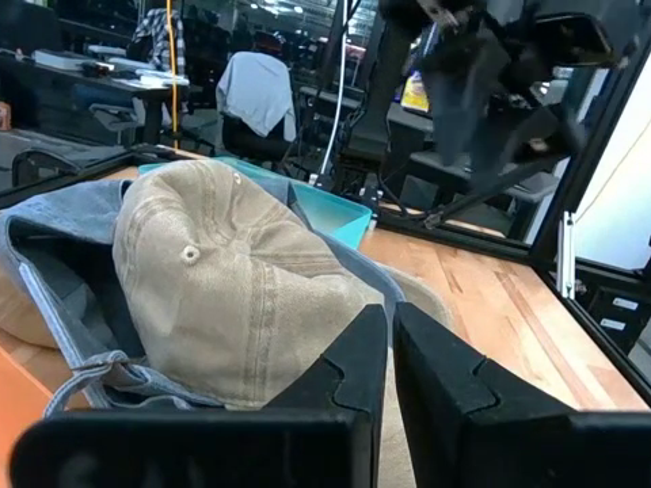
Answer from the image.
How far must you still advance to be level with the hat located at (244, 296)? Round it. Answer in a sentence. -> The remaining forward travel before the fingers are even with the hat located at (244, 296) is 0.09 m.
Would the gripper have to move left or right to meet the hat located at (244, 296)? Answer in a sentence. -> Compared with the jaws, the hat located at (244, 296) is off to the left.
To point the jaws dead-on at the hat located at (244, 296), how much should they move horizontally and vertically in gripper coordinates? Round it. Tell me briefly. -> Shift 0.06 m to the left and 0.04 m down.
